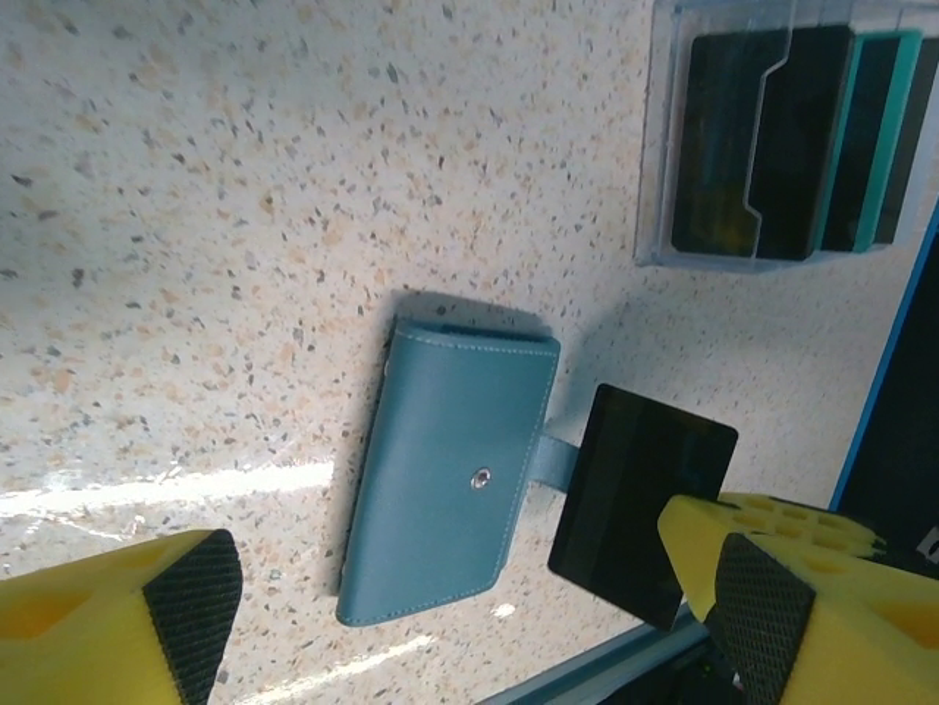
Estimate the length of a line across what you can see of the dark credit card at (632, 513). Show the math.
Actual span ≈ 8.2 cm
Opposite edges: (603, 599), (669, 406)
Span in pixels = sqrt((669 - 603)^2 + (599 - 406)^2) = 204 px
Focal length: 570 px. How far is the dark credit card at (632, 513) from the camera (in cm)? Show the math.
Distance from the camera = focal length * actual span / span in pixels = 570 * 8.2 / 204 = 22.9 cm
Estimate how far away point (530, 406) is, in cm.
21.6
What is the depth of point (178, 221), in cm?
13.8
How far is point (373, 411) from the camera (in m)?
0.190
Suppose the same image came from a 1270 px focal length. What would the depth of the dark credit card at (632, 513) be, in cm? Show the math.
Distance from the camera = focal length * actual span / span in pixels = 1270 * 8.2 / 204 = 51.0 cm
